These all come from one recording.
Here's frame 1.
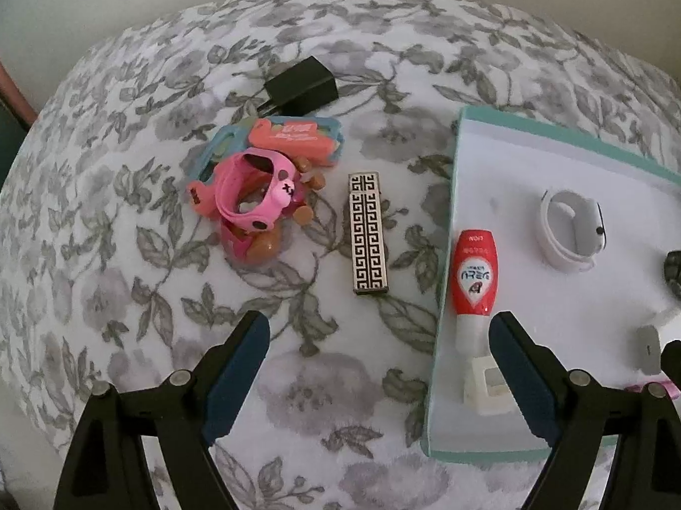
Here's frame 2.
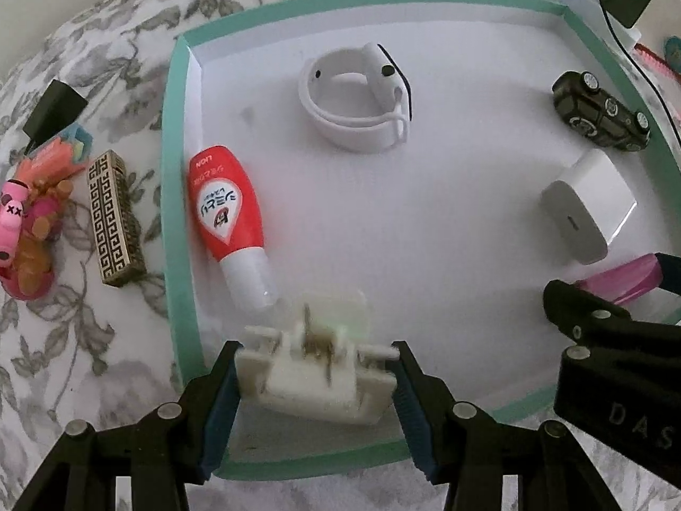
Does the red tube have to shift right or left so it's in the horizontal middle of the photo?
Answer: Right
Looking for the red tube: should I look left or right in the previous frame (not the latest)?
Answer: Right
